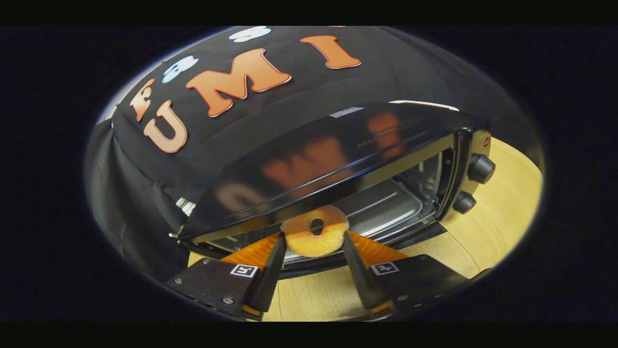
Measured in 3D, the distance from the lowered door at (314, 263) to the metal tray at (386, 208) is 147 mm.
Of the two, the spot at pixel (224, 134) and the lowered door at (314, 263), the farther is the spot at pixel (224, 134).
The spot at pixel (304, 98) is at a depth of 549 mm.
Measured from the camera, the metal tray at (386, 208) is 208 mm away.
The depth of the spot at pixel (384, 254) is 90 mm.
